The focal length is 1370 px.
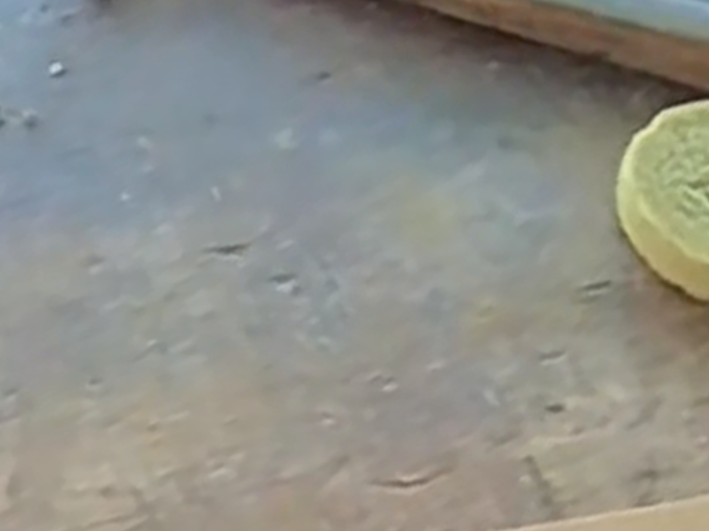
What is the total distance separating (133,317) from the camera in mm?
459

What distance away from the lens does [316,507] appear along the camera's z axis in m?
0.420

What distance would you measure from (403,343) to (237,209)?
0.079 meters

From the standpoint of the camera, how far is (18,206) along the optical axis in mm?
484

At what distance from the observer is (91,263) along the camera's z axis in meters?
0.471

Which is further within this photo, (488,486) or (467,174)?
(467,174)

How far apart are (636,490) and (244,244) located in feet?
0.511

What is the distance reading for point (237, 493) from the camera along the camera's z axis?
42.2cm

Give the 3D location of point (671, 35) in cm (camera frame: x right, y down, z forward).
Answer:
(11.6, -8.4, 50.4)

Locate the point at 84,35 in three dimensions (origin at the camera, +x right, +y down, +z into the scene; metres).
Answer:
(-0.104, -0.088, 0.532)

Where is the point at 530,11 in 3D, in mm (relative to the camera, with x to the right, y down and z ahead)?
(65, -94, 513)

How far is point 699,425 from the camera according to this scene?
1.429 ft

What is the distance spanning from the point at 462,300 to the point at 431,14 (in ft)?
0.434

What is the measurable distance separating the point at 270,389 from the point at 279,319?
0.089 ft

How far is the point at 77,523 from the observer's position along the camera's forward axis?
1.366ft

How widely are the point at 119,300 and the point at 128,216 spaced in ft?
0.113

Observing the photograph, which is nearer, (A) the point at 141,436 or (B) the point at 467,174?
(A) the point at 141,436

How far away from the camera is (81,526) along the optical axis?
416mm

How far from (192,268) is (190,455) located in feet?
0.236

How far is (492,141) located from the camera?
0.503m
